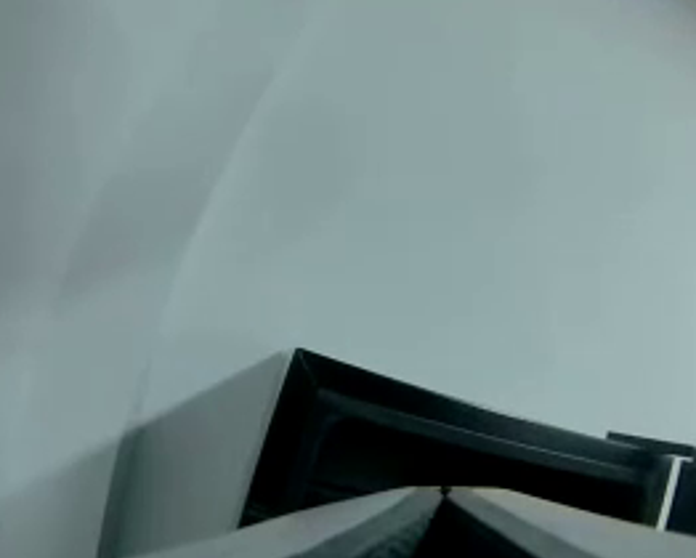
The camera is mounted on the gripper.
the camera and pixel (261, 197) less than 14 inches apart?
no

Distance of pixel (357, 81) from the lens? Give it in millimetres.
682 millimetres

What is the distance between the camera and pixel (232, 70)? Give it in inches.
23.6 inches

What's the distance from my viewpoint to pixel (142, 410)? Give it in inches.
21.9 inches

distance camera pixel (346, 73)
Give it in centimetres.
68.0 centimetres

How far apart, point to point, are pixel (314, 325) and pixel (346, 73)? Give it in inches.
17.5 inches

